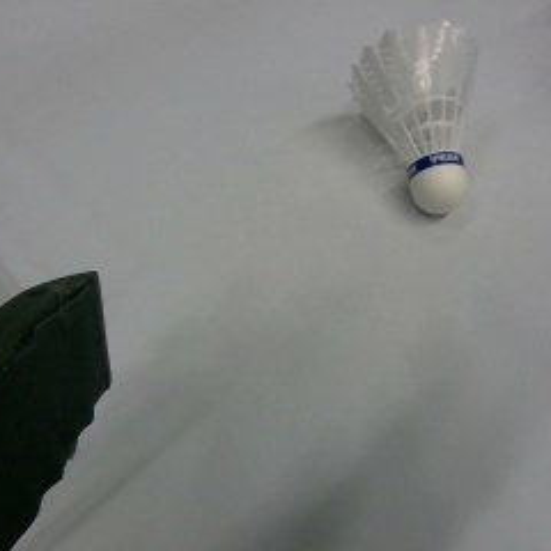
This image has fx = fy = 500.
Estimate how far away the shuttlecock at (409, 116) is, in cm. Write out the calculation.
Physical size ~ 5.0 cm
Edge pixels: (360, 113), (463, 120)
Apparent size = sqrt((463 - 360)**2 + (120 - 113)**2) = 103 px
Depth = focal length * physical size / apparent size = 500 * 5.0 / 103 = 24.3 cm
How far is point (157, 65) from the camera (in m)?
0.285
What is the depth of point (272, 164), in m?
0.247
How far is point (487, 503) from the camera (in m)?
0.167
